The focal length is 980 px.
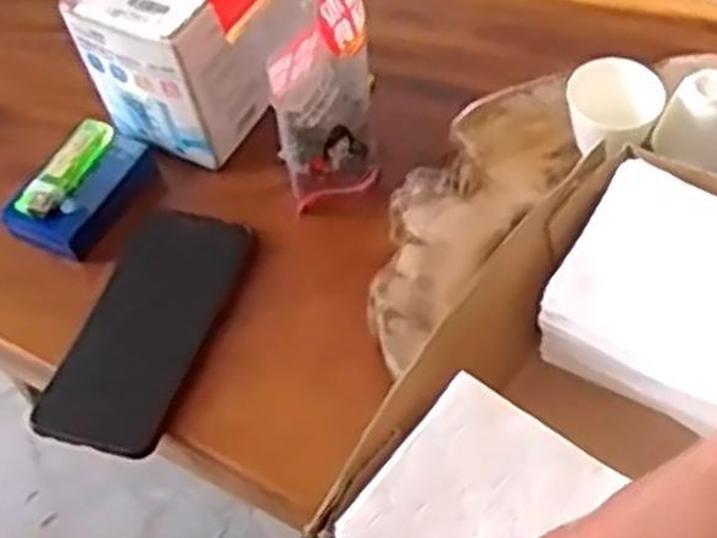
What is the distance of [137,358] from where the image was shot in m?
0.582

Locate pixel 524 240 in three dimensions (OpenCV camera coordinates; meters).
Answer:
(0.086, -0.014, 0.487)

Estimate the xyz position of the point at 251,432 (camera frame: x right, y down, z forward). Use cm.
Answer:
(-6.0, 9.7, 58.4)

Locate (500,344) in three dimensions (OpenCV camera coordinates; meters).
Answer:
(0.073, 0.038, 0.482)

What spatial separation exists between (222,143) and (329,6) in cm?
14.1

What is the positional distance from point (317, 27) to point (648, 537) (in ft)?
1.301

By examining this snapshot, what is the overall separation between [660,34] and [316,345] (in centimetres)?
36.3

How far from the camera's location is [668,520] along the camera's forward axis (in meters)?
0.257

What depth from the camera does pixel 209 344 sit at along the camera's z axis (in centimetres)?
59.6

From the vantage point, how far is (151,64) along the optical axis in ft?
2.038

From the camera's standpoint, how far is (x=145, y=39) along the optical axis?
608 millimetres

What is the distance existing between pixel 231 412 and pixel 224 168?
0.609ft

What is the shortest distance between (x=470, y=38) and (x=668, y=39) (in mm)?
152

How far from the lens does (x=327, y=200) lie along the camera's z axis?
658 millimetres

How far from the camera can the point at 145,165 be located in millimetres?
673

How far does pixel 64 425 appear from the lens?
572mm

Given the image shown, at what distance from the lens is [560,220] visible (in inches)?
19.44
